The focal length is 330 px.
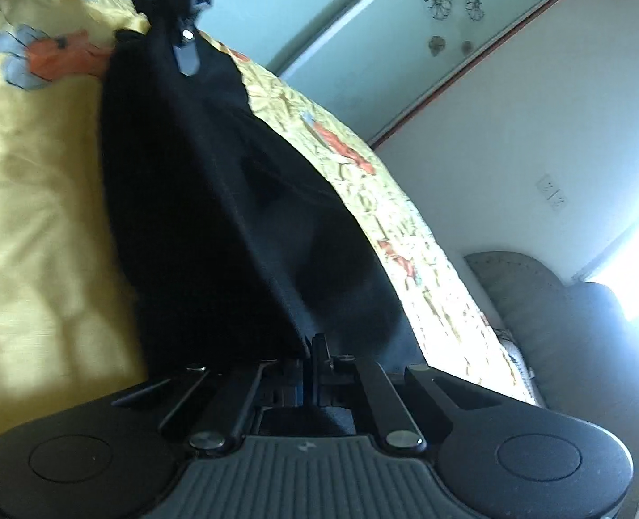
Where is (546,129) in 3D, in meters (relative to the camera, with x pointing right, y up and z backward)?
(1.083, 0.621, -1.222)

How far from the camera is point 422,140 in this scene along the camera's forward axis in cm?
155.5

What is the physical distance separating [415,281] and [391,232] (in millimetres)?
75

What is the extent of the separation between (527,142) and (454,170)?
407mm

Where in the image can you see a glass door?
(399, 31)

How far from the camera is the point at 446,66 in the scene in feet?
4.224

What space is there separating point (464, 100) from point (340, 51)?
2.575 feet

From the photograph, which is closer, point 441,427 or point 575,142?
point 441,427

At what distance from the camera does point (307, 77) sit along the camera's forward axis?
1056 millimetres

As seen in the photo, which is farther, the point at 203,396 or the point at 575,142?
the point at 575,142

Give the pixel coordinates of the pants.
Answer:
(229,214)

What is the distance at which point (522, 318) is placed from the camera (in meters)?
1.250

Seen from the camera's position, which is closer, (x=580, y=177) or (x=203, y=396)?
(x=203, y=396)

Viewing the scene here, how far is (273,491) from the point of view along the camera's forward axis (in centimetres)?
4.2

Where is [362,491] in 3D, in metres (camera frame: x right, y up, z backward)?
(0.007, -0.036, -0.042)

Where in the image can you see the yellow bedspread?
(19, 232)

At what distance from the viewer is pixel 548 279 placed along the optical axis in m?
1.205

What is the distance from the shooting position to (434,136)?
4.994 feet

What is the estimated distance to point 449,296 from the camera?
46.4 cm

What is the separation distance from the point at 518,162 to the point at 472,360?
52.62 inches
